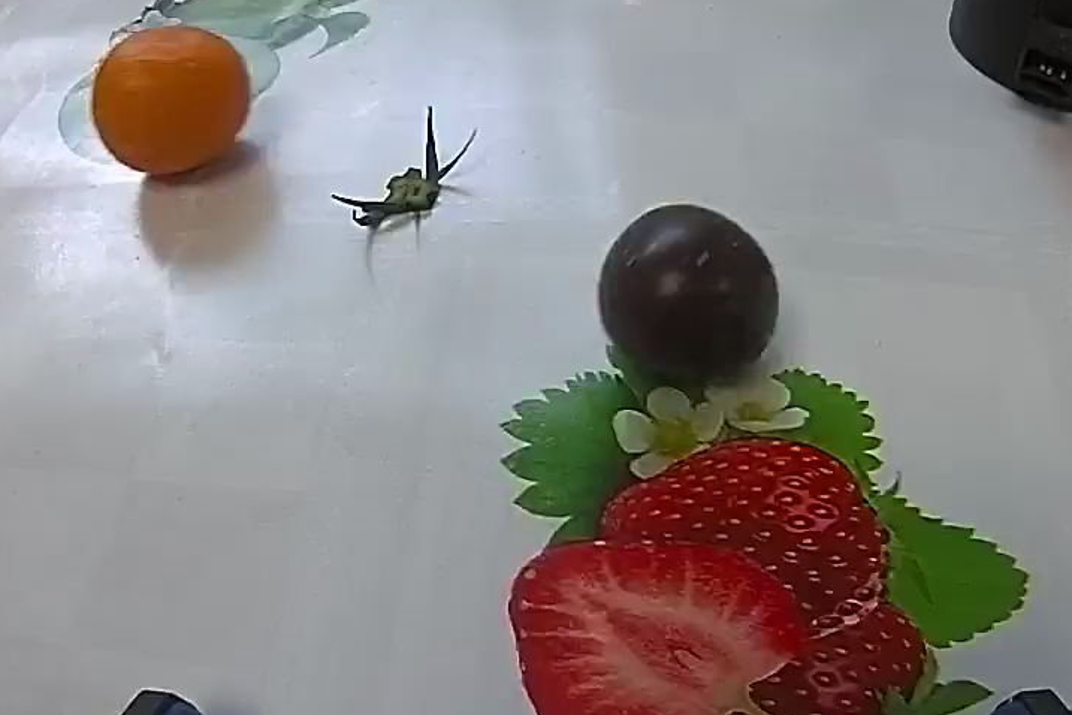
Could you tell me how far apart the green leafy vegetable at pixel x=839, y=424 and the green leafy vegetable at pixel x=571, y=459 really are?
Approximately 1.7 in.

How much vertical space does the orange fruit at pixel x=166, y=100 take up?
Approximately 1.1 in.

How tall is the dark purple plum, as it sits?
Approximately 0.9 in.

